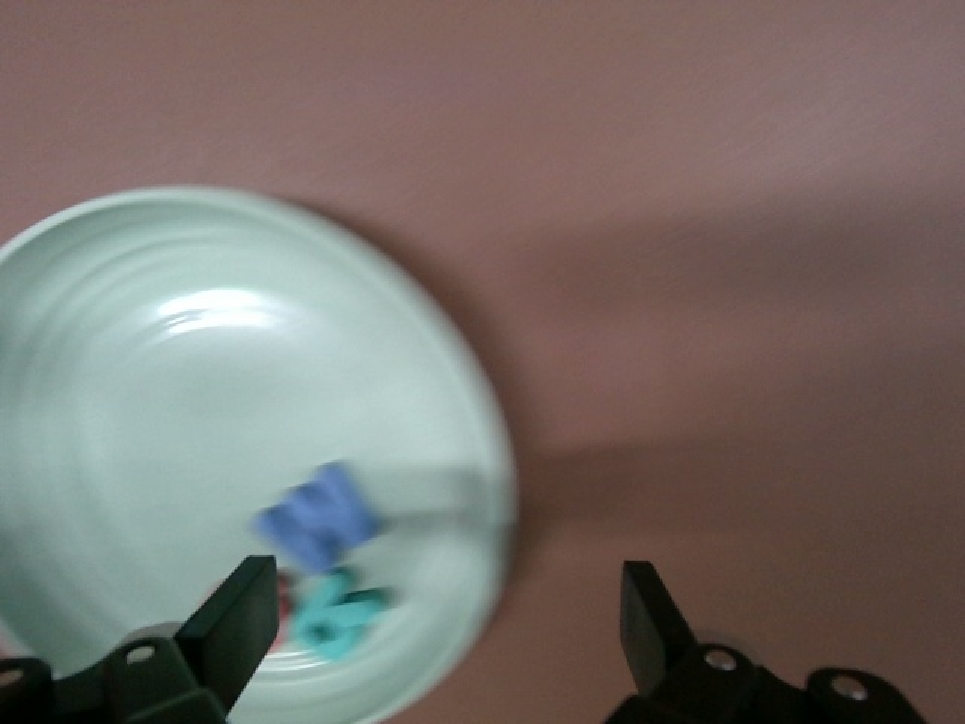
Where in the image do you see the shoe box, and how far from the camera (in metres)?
not in this picture

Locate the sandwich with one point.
sandwich not found

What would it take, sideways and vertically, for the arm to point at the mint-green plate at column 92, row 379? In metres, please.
0.13 m to the left / 0.05 m up

